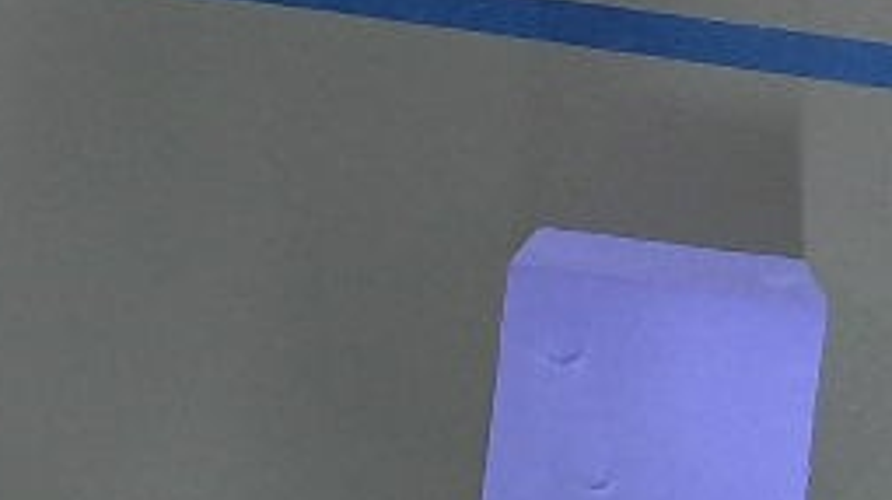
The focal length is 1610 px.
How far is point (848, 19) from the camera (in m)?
0.360
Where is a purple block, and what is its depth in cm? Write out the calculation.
Pixel: (659, 361)
Edges: (493, 401), (809, 437)
Size in pixels = √((809 - 493)² + (437 - 401)²) = 318 px
Physical size ≈ 6.0 cm
Distance from the camera = focal length · physical size / size in pixels = 1610 · 6.0 / 318 = 30.4 cm
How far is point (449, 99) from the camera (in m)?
0.366
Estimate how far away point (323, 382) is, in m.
0.370
